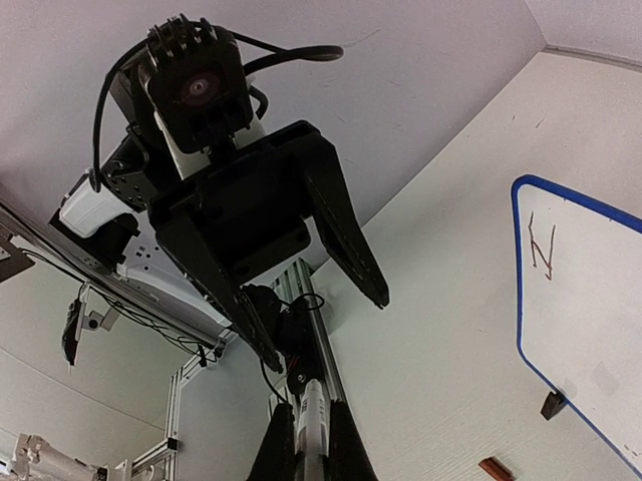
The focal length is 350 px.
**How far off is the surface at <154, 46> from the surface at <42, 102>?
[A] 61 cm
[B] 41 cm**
[A]

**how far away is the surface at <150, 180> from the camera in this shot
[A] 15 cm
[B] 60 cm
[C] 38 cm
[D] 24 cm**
[D]

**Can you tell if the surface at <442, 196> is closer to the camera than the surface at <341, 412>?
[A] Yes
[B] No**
[B]

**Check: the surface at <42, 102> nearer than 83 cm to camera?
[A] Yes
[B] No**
[A]

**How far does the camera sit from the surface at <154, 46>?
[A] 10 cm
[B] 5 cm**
[A]

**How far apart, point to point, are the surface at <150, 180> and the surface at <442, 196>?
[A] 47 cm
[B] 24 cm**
[A]

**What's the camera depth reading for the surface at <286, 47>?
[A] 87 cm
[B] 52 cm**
[B]

